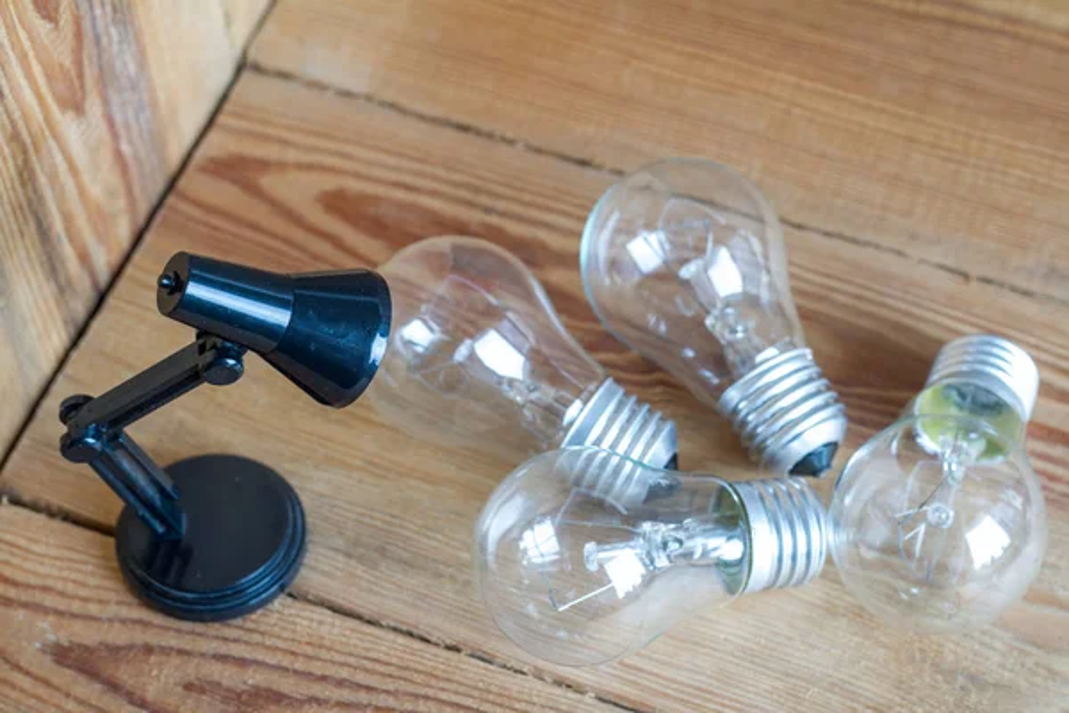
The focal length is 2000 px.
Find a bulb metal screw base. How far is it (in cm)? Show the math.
Pixel: (786, 414)
Opposite edges: (754, 369), (827, 469)
Apparent size = sqrt((827 - 754)**2 + (469 - 369)**2) = 124 px
Real size ~ 3.1 cm
Distance from the camera = focal length * real size / apparent size = 2000 * 3.1 / 124 = 50.0 cm
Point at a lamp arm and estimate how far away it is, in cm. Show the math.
Pixel: (130, 407)
Opposite edges: (107, 483), (205, 334)
Apparent size = sqrt((205 - 107)**2 + (483 - 334)**2) = 178 px
Real size ~ 4.1 cm
Distance from the camera = focal length * real size / apparent size = 2000 * 4.1 / 178 = 46.1 cm
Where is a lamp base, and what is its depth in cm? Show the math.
Pixel: (218, 542)
Opposite edges: (134, 590), (296, 494)
Apparent size = sqrt((296 - 134)**2 + (590 - 494)**2) = 188 px
Real size ~ 4.8 cm
Distance from the camera = focal length * real size / apparent size = 2000 * 4.8 / 188 = 51.1 cm
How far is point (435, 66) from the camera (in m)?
0.598
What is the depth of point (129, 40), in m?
0.528
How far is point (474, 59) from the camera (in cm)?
60.0
